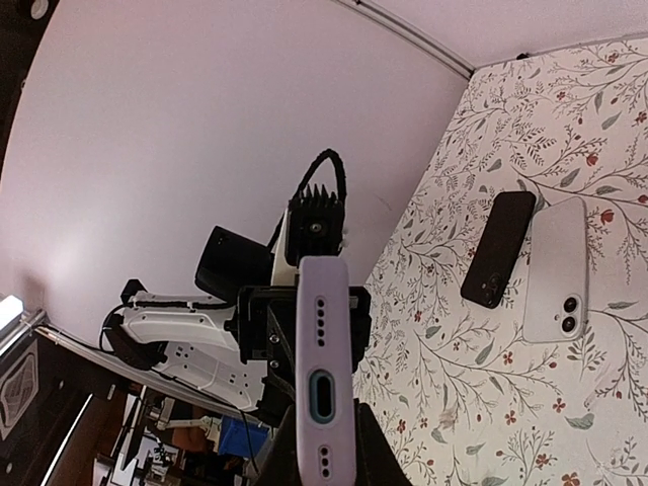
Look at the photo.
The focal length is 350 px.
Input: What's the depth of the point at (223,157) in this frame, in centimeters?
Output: 67.1cm
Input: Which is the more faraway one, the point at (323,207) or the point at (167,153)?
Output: the point at (167,153)
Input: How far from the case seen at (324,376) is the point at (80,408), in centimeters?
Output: 587.1cm
